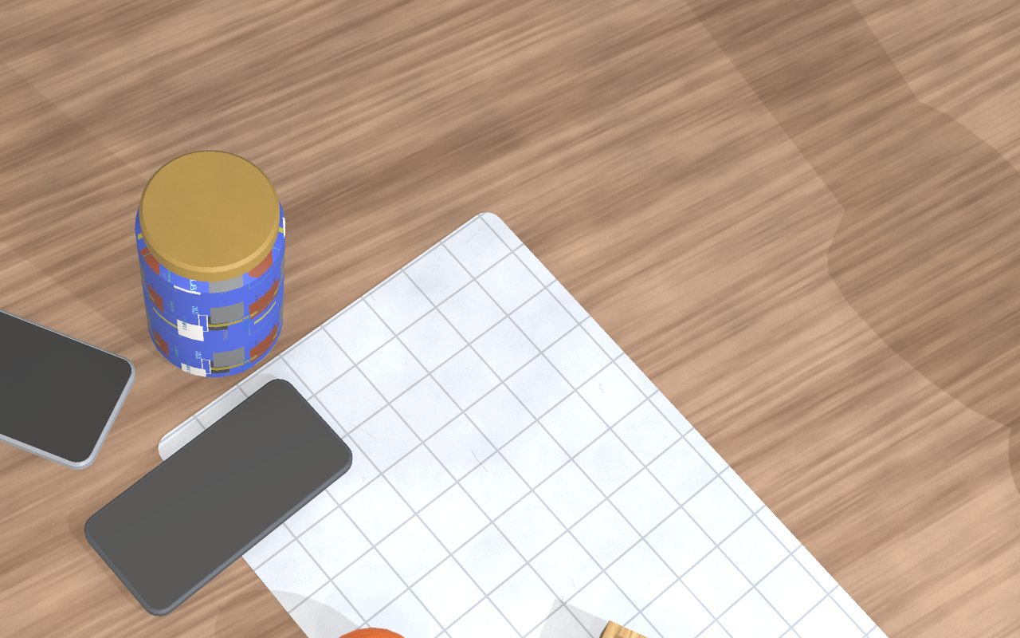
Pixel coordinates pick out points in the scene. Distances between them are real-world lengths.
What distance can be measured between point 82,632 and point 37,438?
0.383 feet

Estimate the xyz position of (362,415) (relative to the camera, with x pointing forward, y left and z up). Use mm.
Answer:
(1053, 88, -58)

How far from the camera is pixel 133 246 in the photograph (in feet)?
3.551

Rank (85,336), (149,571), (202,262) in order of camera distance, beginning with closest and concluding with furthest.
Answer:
(202,262)
(149,571)
(85,336)

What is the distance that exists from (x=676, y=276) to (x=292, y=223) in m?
0.245

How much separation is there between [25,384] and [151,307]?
0.096m

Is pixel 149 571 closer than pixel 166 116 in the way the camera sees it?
Yes

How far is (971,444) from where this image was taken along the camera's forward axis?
1.098 meters

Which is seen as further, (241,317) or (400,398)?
(400,398)

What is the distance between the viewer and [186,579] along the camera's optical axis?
3.244 ft

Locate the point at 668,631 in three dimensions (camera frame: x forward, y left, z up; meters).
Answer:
(1.020, -0.092, -0.180)

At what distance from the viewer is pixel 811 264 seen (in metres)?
1.138

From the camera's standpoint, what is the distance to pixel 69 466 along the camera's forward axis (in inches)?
39.86

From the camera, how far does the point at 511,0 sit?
3.925 feet

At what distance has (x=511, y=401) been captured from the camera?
3.508 ft

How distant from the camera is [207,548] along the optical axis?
0.998 meters

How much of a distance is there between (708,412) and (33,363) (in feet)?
1.331
